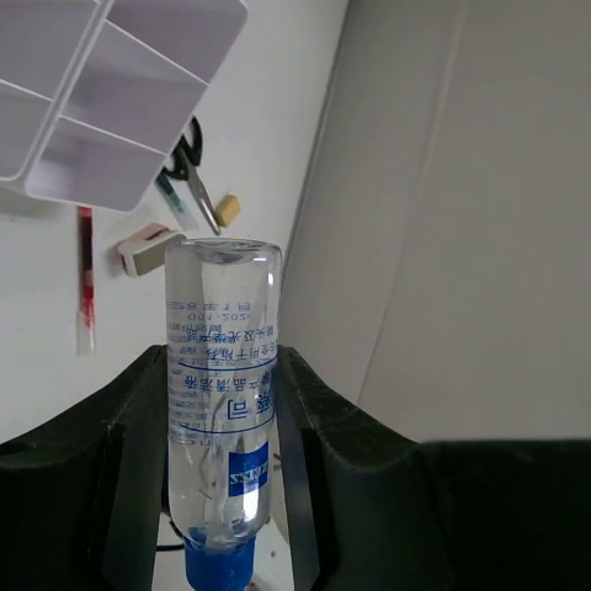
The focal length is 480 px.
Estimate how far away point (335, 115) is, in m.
0.759
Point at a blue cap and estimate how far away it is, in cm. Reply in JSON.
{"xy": [228, 571], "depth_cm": 13.9}
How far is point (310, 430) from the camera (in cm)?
8.2
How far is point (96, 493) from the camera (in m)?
0.070
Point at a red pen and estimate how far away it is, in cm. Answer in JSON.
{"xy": [85, 344], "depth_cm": 44.8}
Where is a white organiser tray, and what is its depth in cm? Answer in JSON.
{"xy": [52, 99], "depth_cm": 25.6}
